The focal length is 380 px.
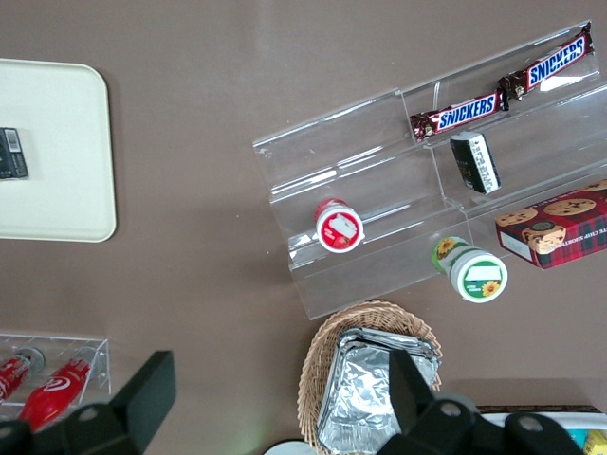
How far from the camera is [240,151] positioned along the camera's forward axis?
56.5 cm

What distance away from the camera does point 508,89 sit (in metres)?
0.507

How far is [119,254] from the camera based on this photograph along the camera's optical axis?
598 millimetres

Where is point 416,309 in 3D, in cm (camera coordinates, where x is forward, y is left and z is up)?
(63.6, -18.2, -14.4)

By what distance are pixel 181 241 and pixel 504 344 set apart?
0.573m

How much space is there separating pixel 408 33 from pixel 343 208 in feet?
0.957

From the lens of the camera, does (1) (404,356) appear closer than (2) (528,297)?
Yes

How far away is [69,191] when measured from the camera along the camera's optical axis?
57.0 centimetres

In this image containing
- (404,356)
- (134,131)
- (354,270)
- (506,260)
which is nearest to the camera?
(404,356)

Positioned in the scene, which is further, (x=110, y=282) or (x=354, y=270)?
(x=110, y=282)

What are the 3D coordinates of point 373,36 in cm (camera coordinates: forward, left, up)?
(53.1, -9.0, 26.5)

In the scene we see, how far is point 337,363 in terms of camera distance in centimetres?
57.0

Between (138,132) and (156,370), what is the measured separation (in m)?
0.509

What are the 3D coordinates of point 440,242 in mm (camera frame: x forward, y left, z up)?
(452, -158, -21)

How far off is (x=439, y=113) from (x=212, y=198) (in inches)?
13.69

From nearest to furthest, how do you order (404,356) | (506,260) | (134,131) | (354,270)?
(404,356) < (354,270) < (134,131) < (506,260)

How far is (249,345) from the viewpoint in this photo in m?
0.644

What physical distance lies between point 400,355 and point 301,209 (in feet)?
1.513

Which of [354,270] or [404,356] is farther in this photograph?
[354,270]

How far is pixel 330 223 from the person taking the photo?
41.6cm

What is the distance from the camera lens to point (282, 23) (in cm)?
52.3

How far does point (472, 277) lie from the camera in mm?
364

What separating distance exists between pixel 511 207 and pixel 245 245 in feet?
1.272
